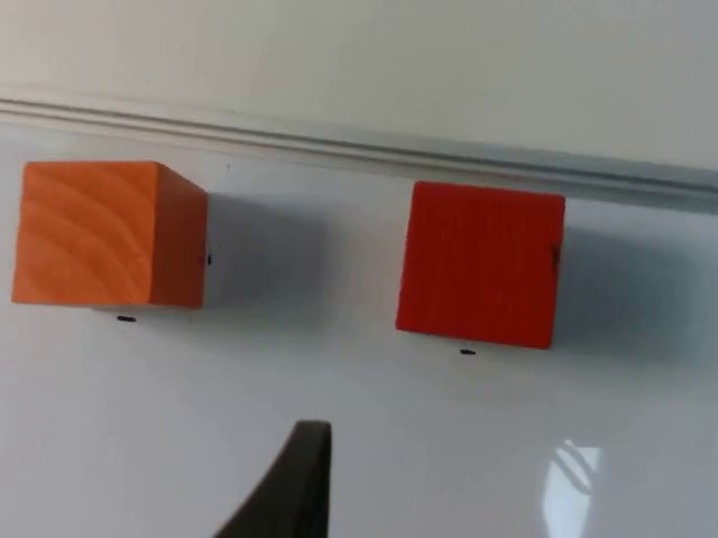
In this picture, how far from the camera is the orange cube at (107,234)?
21.9 centimeters
Would the red cube at (482,263) go between two walls 5.7 centimeters apart? (yes/no)
yes
